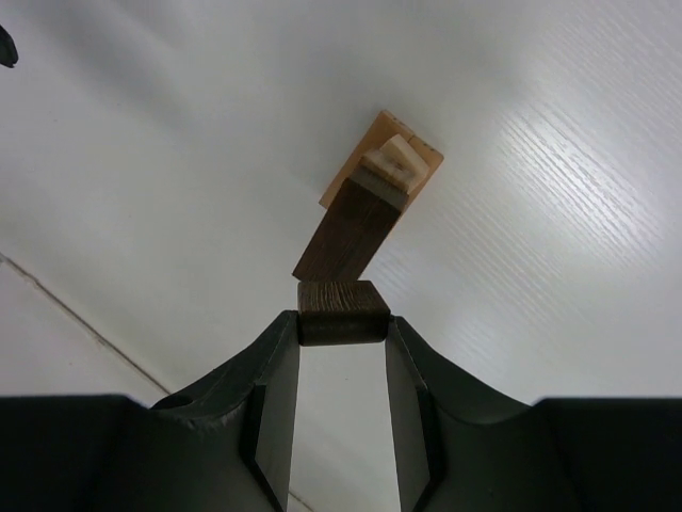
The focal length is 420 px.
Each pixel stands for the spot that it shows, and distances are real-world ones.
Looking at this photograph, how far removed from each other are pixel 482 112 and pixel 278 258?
179 mm

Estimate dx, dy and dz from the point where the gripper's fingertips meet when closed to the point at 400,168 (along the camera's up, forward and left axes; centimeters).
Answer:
(7.1, 7.5, -3.0)

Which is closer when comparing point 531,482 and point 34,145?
point 531,482

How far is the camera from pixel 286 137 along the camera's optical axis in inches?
11.35

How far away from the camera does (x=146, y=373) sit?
425 millimetres

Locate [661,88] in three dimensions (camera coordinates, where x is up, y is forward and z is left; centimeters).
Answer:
(9.2, 22.1, -16.7)

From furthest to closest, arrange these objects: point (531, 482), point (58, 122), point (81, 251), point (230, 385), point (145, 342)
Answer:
point (145, 342) → point (81, 251) → point (58, 122) → point (230, 385) → point (531, 482)

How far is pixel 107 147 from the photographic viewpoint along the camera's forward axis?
331mm

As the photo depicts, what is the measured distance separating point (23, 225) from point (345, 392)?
33.7cm

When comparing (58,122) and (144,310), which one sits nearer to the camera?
(58,122)

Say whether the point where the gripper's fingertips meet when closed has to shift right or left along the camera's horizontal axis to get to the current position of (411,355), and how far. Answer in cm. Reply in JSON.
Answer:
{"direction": "right", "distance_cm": 1.8}

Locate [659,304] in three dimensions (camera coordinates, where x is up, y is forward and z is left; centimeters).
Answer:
(-2.8, 26.5, -19.8)

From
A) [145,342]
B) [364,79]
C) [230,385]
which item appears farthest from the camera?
[145,342]

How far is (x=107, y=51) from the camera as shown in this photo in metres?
0.298

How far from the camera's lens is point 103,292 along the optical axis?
1.300ft

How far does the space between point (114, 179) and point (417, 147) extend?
0.248 m

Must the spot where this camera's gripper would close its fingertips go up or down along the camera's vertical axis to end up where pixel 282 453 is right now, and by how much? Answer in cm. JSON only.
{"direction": "down", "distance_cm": 2.7}

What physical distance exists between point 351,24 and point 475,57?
7.7 cm

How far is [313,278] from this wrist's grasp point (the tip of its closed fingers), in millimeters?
62

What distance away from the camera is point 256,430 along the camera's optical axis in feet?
0.243

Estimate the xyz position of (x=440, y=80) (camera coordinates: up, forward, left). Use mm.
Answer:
(108, 249, -55)

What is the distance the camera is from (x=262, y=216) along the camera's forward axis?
12.51 inches

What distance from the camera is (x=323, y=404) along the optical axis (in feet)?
1.237

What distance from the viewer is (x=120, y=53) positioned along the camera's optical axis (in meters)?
0.296

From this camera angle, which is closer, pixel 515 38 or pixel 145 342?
pixel 515 38

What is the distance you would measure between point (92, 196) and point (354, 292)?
12.08 inches

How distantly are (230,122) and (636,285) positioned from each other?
0.291 m
